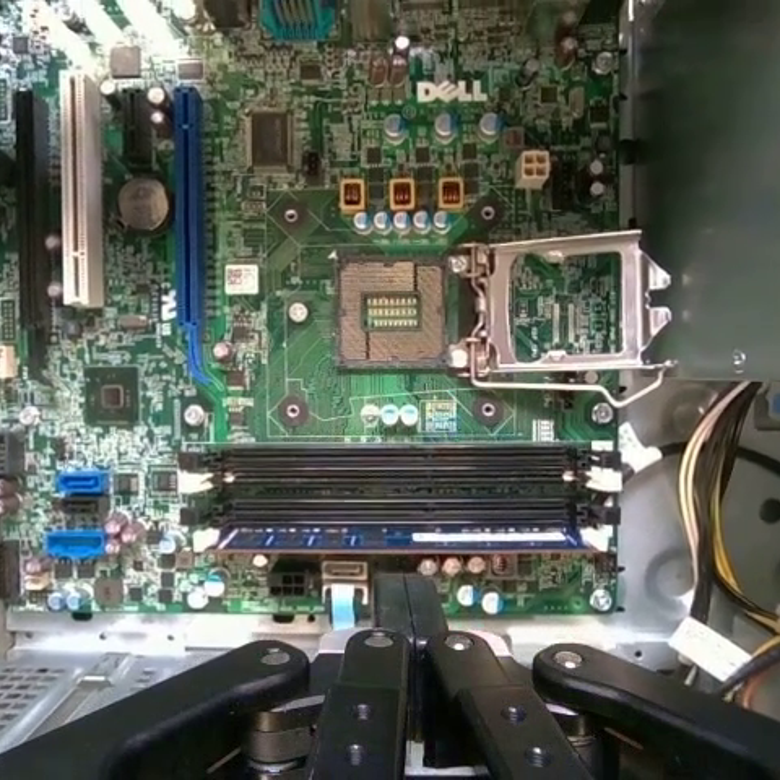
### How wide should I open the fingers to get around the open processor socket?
4.0 cm

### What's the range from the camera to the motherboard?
24.8 cm

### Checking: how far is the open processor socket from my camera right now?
24.6 cm

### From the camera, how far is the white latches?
23.0 cm

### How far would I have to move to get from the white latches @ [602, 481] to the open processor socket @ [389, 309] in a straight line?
10.0 cm

